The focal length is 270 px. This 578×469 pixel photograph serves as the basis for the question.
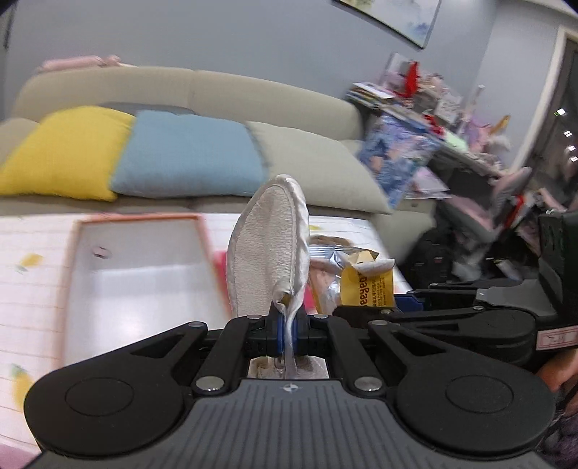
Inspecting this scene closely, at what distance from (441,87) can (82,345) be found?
215.7 centimetres

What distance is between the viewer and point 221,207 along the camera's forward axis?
0.693 metres

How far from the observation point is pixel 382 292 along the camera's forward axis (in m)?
0.202

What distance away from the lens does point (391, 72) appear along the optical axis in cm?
143.6

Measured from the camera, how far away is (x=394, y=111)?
1208 mm

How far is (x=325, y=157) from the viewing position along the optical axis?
86.5 centimetres

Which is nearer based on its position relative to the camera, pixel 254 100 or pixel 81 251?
pixel 81 251

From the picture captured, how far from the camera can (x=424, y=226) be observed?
1.076 metres

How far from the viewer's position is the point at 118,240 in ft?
1.245

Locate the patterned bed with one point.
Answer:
(33, 260)

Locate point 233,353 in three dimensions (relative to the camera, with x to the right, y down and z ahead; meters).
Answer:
(-0.017, 0.033, 0.073)

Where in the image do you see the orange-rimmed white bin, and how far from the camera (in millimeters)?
(137, 274), 427 millimeters

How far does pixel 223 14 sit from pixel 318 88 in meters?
0.716

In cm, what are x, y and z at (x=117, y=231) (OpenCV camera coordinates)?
(-27.8, -1.5, 36.9)

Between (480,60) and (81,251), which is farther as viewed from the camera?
(480,60)

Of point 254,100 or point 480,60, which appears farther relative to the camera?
point 480,60

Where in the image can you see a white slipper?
[269,249]

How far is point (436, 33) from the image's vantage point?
1.292 m

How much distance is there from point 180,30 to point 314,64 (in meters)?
0.777

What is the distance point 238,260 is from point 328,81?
1.591 m
